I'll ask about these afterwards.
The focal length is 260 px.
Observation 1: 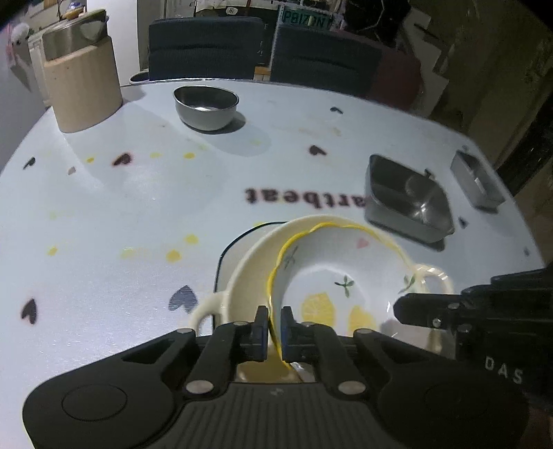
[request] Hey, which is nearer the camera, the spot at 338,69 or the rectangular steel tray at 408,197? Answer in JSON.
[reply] {"value": "rectangular steel tray at 408,197"}
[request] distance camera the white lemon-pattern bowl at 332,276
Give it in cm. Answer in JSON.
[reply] {"value_cm": 21.6}
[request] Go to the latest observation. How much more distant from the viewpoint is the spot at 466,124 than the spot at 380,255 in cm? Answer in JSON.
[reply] {"value_cm": 187.2}
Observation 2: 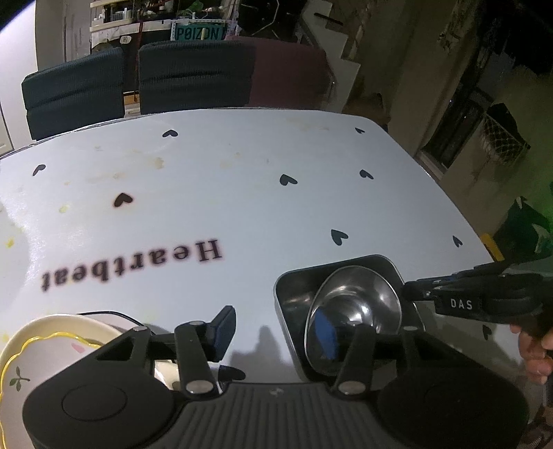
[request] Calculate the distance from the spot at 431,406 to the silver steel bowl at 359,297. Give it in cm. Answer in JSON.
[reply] {"value_cm": 18.6}
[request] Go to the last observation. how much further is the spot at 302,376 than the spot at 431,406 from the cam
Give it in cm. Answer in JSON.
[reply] {"value_cm": 17.0}
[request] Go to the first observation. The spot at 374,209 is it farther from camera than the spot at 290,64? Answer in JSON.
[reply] {"value": false}
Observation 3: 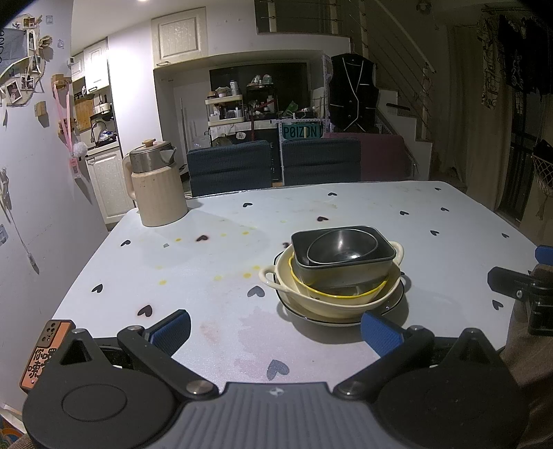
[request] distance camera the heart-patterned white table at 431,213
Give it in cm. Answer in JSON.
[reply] {"value_cm": 63.6}
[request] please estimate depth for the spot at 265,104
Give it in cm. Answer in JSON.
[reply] {"value_cm": 208.1}
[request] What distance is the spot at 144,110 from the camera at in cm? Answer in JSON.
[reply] {"value_cm": 176.7}
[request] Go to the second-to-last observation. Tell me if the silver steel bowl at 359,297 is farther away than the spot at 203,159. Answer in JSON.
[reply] {"value": false}
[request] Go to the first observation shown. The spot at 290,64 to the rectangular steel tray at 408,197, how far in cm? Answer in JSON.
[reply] {"value_cm": 70.0}
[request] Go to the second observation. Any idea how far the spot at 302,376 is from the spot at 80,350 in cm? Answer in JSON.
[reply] {"value_cm": 18.9}
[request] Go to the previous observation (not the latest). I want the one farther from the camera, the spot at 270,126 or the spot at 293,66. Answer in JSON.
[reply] {"value": "spot at 293,66"}
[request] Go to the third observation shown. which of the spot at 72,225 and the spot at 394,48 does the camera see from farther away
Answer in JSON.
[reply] {"value": "spot at 394,48"}
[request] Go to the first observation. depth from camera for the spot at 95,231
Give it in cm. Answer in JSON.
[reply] {"value_cm": 24.7}
